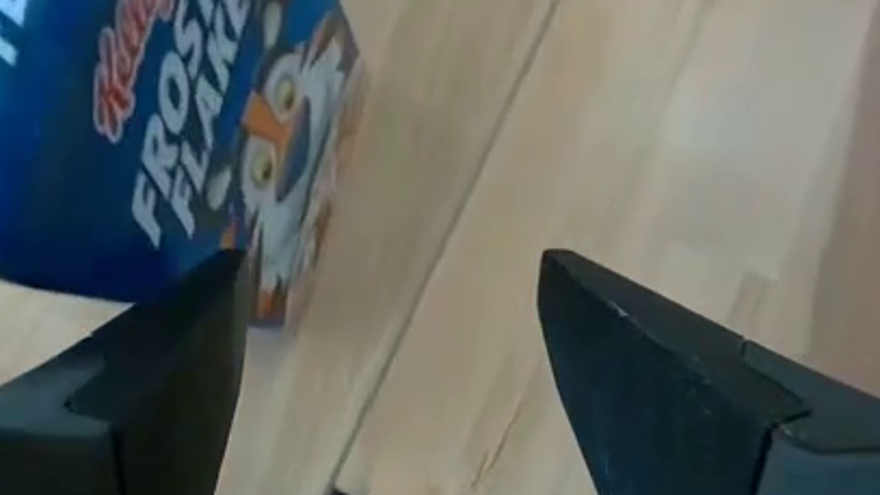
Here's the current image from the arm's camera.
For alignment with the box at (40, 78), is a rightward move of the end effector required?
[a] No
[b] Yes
[a]
